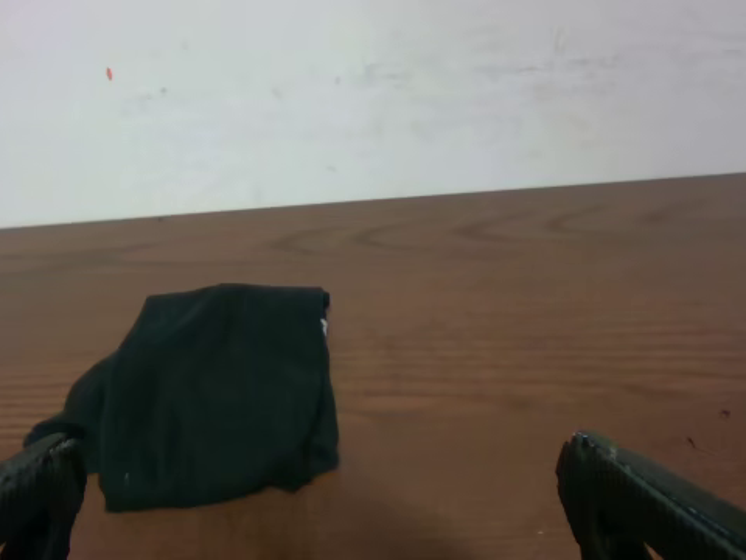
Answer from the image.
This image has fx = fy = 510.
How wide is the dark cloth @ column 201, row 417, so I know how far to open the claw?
16.9 centimetres or so.
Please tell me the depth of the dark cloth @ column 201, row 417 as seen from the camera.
It's 30.8 centimetres away.
